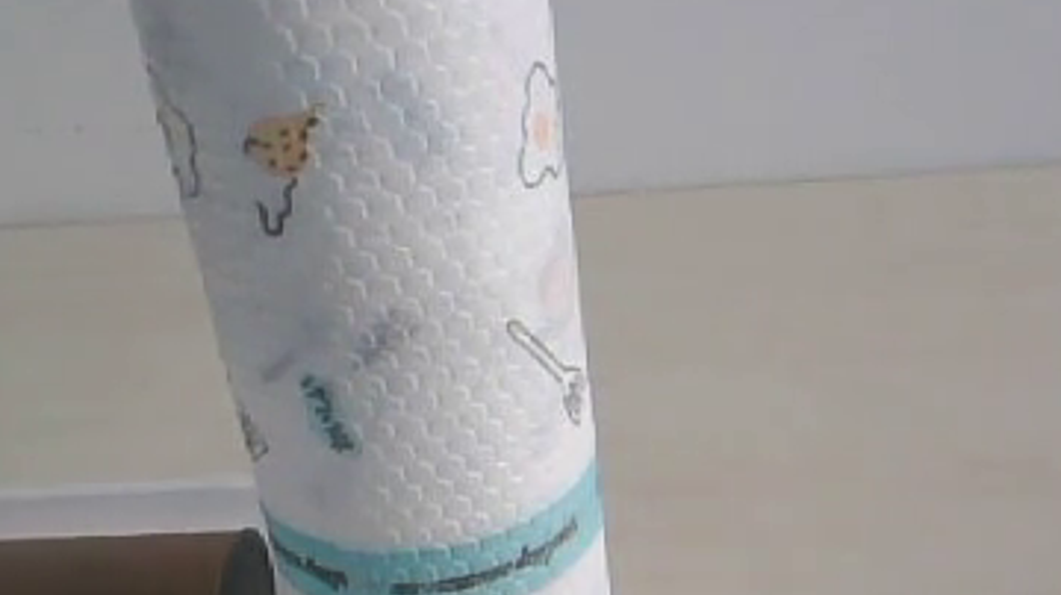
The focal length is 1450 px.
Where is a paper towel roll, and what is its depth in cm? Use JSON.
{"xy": [343, 19], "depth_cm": 25.7}
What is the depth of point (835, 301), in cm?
56.9
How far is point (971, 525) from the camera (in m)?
0.44
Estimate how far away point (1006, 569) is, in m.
0.42
